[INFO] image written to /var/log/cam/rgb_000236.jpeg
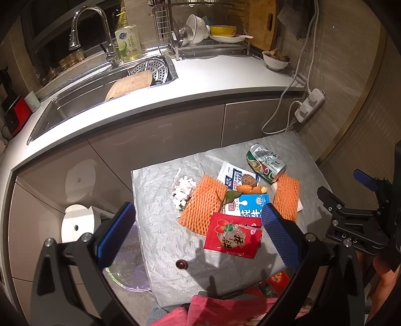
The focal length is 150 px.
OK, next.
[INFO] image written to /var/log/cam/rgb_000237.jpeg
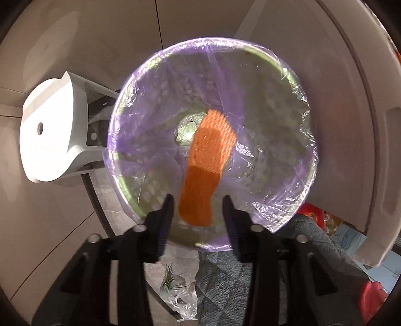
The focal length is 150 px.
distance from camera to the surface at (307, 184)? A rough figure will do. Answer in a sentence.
From the lens, the surface at (307, 184) is about 17 cm away.
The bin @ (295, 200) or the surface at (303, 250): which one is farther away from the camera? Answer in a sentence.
Looking at the bin @ (295, 200) and the surface at (303, 250), the one further back is the bin @ (295, 200).
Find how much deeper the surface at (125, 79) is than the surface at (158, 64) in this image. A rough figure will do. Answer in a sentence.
The depth gap between the surface at (158, 64) and the farther surface at (125, 79) is 34 cm.
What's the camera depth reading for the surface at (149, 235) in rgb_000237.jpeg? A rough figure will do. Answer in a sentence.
The distance from the camera to the surface at (149, 235) in rgb_000237.jpeg comes out to 7 cm.
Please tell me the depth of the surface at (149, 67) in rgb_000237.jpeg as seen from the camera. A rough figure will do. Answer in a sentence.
From where the picture was taken, the surface at (149, 67) in rgb_000237.jpeg is about 14 cm away.
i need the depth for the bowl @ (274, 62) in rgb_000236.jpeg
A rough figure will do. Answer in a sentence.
Seen from the camera, the bowl @ (274, 62) in rgb_000236.jpeg lies at a depth of 44 cm.
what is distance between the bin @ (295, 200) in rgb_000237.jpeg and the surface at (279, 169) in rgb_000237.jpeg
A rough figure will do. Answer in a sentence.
The bin @ (295, 200) in rgb_000237.jpeg and the surface at (279, 169) in rgb_000237.jpeg sit about 6 cm from each other.
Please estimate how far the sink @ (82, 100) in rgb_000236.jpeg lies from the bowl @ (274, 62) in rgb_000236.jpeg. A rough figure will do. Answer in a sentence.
The distance separating the sink @ (82, 100) in rgb_000236.jpeg and the bowl @ (274, 62) in rgb_000236.jpeg is roughly 98 cm.
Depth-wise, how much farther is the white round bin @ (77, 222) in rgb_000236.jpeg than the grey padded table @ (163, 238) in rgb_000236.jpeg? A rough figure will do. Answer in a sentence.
The distance from the camera to the white round bin @ (77, 222) in rgb_000236.jpeg exceeds that to the grey padded table @ (163, 238) in rgb_000236.jpeg by 27 cm.
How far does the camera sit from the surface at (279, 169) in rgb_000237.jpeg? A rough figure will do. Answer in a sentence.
In camera coordinates, the surface at (279, 169) in rgb_000237.jpeg has a depth of 23 cm.
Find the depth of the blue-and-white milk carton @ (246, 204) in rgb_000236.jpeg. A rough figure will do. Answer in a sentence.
Along the camera's viewing axis, the blue-and-white milk carton @ (246, 204) in rgb_000236.jpeg is 33 cm out.
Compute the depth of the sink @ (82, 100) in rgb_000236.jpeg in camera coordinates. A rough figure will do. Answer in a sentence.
The sink @ (82, 100) in rgb_000236.jpeg appears at a camera distance of 66 cm.
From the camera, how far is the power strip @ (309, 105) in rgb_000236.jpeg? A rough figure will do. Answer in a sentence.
From the lens, the power strip @ (309, 105) in rgb_000236.jpeg is about 42 cm away.
